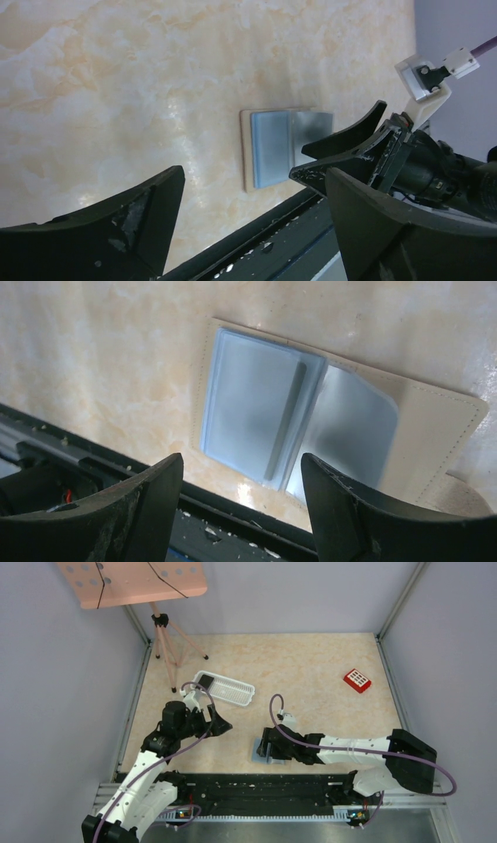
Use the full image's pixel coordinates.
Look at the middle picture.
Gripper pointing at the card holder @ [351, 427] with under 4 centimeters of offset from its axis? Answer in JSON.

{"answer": false}

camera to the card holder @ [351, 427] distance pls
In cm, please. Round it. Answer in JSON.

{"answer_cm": 15}

